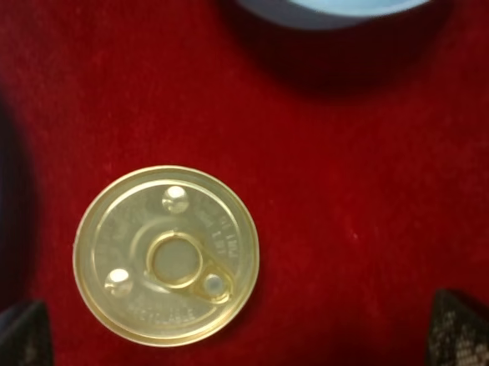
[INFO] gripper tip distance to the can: 67 mm.
